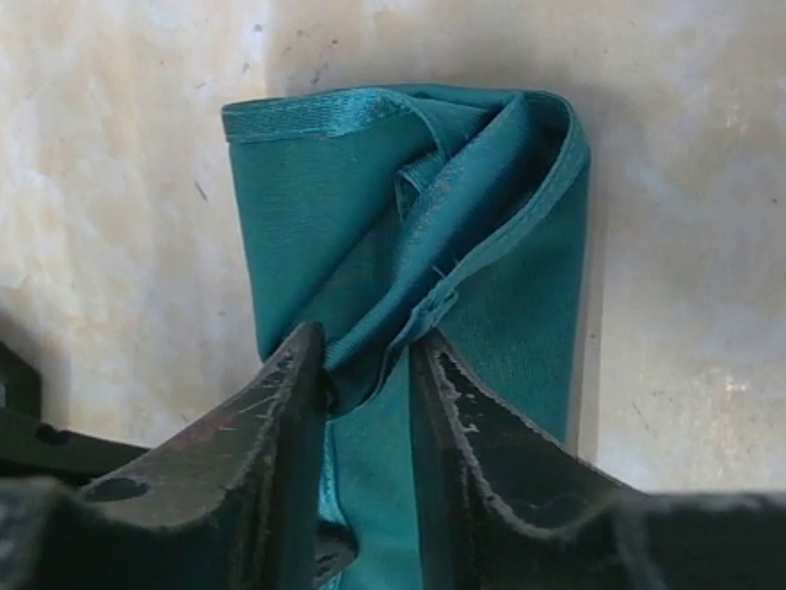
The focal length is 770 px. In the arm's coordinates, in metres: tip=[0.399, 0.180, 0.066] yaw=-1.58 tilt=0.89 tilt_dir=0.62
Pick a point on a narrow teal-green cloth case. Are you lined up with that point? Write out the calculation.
Narrow teal-green cloth case: pixel (411, 183)
Where the gripper would land, going straight down: (385, 330)
Gap right in the image ≈ -0.009 m (measured parallel to the ground, though from here the point appears right of the landing spot)
Gap up in the image ≈ 0.026 m
Image right, in the arm's axes = (cos(yaw), sin(yaw)) = (cos(-1.58), sin(-1.58)) = (-0.009, -1.000)
Image up, in the arm's axes = (-sin(yaw), cos(yaw)) = (1.000, -0.009)
Move = gap right × image right + gap up × image up = -0.009 × (-0.009, -1.000) + 0.026 × (1.000, -0.009) = (0.026, 0.009) m
New position = tip + move = (0.399, 0.180) + (0.026, 0.009) = (0.425, 0.189) m
Length of the move = √(0.026² + 0.009²) = 0.028 m
Lined up (within 0.02 m)? 0.028 ≥ 0.02, so no
